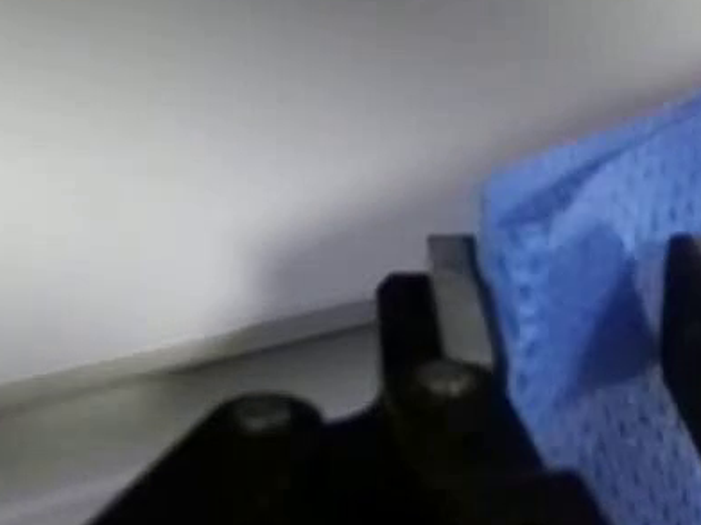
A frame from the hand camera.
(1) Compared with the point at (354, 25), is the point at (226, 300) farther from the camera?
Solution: No
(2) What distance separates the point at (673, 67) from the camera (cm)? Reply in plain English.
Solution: Looks like 31.9 cm.
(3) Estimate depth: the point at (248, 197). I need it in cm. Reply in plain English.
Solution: Its depth is about 22.7 cm.
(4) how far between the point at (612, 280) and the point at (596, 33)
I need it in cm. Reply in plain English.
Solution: Close to 16.1 cm.
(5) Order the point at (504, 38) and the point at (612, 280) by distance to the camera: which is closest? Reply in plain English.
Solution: It's the point at (612, 280).
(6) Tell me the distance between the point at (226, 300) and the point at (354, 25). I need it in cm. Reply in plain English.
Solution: 11.9 cm or so.
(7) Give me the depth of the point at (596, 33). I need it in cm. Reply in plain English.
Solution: Looks like 32.7 cm.
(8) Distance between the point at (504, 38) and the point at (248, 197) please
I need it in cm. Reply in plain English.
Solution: About 11.3 cm.
